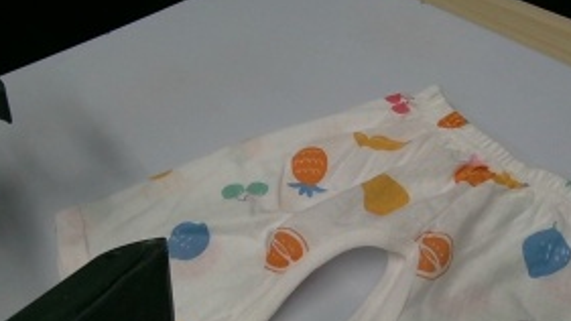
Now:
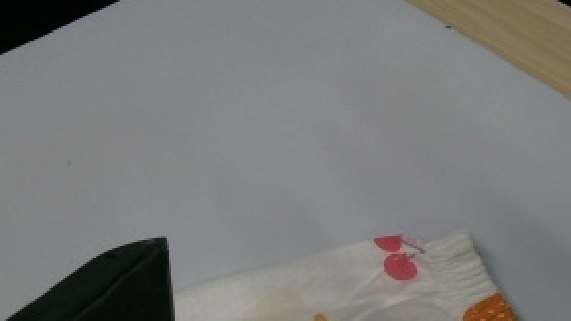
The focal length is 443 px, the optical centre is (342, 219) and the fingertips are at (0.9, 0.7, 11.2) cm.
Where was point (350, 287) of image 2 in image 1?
[373, 119]
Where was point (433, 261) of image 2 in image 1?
[419, 102]
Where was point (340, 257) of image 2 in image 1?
[364, 107]
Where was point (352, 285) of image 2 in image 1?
[374, 118]
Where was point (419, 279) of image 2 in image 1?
[412, 112]
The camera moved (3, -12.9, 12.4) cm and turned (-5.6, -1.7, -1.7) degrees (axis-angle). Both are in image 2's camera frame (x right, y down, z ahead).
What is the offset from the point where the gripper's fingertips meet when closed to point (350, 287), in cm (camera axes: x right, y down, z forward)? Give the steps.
In image 1: (373, 119)
Lens distortion: small
Without the rotation = (373, 119) rotated by (5.6, 1.7, 1.7) degrees = (391, 73)
Parallax in y = 73 − 287 = -214 px
Pixels from centre = 73 − 219 = -146 px
Depth = (focal length × move down − pixels from centre × move ahead) / parallax = (443 × (-12.9) − (-146) × 12.4) / (-214) = (-5714.7 − (-1810.4)) / (-214) = -3904.3 / (-214) = 18.2 cm
Right of the camera = (x − centre x) × depth / focal length = (350 − 342) × 18.2 / 443 = 0.3 cm
Down from the camera = (y − centre y) × depth / focal length = (287 − 219) × 18.2 / 443 = 2.8 cm
Offset = (right, down, depth) − fingertips = (0.3, 2.8, 18.2) − (0.9, 0.7, 11.2) = (-0.6, 2.1, 7.0) cm
Would the fingertips close on that exact spot? no
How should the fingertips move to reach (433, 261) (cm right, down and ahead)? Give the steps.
In image 1: (419, 102)
Lens distortion: small
Without the rotation = (419, 102) rotated by (5.6, 1.7, 1.7) degrees = (439, 56)
Parallax in y = 56 − 261 = -205 px
Pixels from centre = 56 − 219 = -163 px
Depth = (focal length × move down − pixels from centre × move ahead) / parallax = (443 × (-12.9) − (-163) × 12.4) / (-205) = (-5714.7 − (-2021.2)) / (-205) = -3693.5 / (-205) = 18.0 cm
Right of the camera = (x − centre x) × depth / focal length = (433 − 342) × 18.0 / 443 = 3.7 cm
Down from the camera = (y − centre y) × depth / focal length = (261 − 219) × 18.0 / 443 = 1.7 cm
Offset = (right, down, depth) − fingertips = (3.7, 1.7, 18.0) − (0.9, 0.7, 11.2) = (2.8, 1.0, 6.8) cm
Would the fingertips close on that exact spot? no
